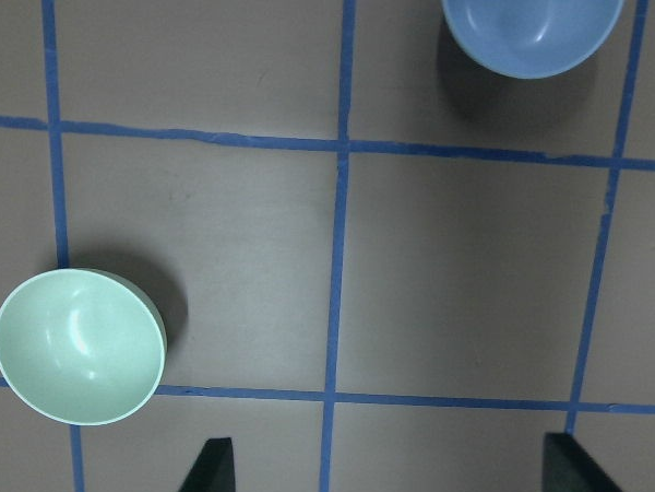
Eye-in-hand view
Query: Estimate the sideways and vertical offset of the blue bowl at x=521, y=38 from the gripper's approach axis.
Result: 12.8 cm right, 21.1 cm up
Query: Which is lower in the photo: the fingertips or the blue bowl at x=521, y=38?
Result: the fingertips
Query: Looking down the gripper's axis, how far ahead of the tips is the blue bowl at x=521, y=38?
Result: about 27.9 cm
